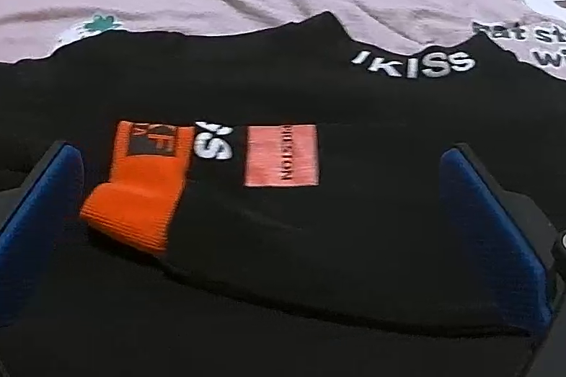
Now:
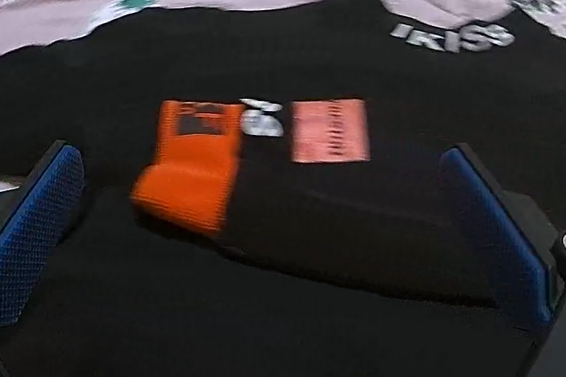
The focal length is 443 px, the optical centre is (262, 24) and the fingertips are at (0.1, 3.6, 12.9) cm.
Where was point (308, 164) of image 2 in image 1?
[257, 188]
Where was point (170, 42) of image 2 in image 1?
[129, 65]
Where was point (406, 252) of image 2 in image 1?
[353, 278]
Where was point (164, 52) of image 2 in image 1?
[122, 74]
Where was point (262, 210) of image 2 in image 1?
[209, 232]
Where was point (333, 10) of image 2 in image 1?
[292, 36]
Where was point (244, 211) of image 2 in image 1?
[191, 232]
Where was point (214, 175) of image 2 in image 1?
[162, 196]
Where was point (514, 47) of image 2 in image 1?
[477, 73]
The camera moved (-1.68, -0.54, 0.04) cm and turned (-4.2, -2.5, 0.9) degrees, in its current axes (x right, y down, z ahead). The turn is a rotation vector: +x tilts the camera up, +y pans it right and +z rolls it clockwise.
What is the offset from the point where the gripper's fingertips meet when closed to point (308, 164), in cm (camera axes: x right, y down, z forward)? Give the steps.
Match in image 1: (257, 188)
Lens distortion: small
Corrected for the turn = (257, 188) rotated by (4.2, 2.5, -0.9) degrees = (278, 152)
Parallax in x = 278 - 308 = -30 px
Pixels from centre = 278 - 262 = 16 px
Depth = (focal length * move right - pixels from centre * move ahead) / parallax = (443 * (-1.68) - 16 * 0.04) / (-30) = (-744.24 - 0.64) / (-30) = -744.88 / (-30) = 24.8 cm
Right of the camera ~ 2.7 cm
Down from the camera ~ 8.2 cm
From the fingertips = (right, down, depth) - fingertips = (2.7, 8.2, 24.8) - (0.1, 3.6, 12.9) = (2.6, 4.6, 11.9) cm
Between the fingers? no
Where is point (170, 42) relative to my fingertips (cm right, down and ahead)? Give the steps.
Match in image 1: (129, 65)
Lens distortion: too large to triangulate
Estimated depth ~ 32.3 cm
Right of the camera = (x - centre x) * depth / focal length = (170 - 262) * 32.3 / 443 = -6.7 cm
Down from the camera = (y - centre y) * depth / focal length = (42 - 24) * 32.3 / 443 = 1.3 cm
From the fingertips = (right, down, depth) - fingertips = (-6.7, 1.3, 32.3) - (0.1, 3.6, 12.9) = (-6.8, -2.3, 19.4) cm
Between the fingers? no
